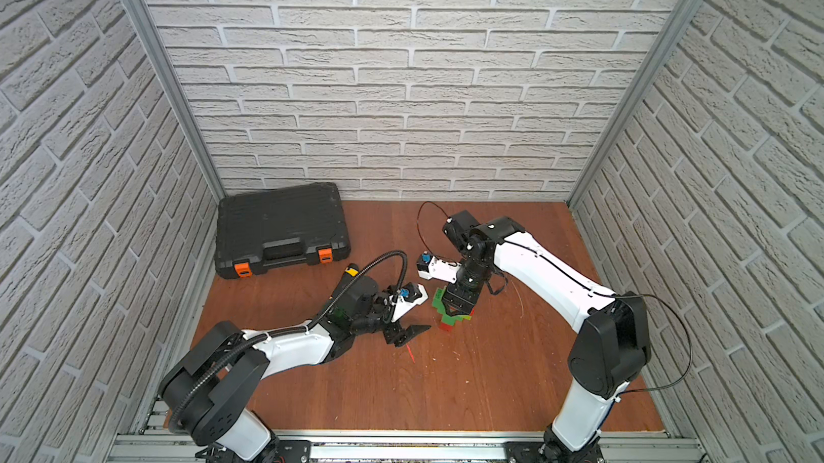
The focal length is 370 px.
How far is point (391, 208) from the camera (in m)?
1.219
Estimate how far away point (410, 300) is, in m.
0.724
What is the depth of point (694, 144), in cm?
78.9
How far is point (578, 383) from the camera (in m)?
0.532
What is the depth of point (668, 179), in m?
0.858
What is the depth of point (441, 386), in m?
0.858
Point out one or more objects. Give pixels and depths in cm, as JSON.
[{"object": "black plastic tool case", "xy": [262, 232], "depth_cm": 104.6}]
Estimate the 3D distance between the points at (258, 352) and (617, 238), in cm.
101.3
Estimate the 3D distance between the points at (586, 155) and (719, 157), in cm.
42.7
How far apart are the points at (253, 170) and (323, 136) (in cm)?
27.2
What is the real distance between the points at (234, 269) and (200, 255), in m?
0.223
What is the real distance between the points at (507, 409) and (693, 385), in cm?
39.9
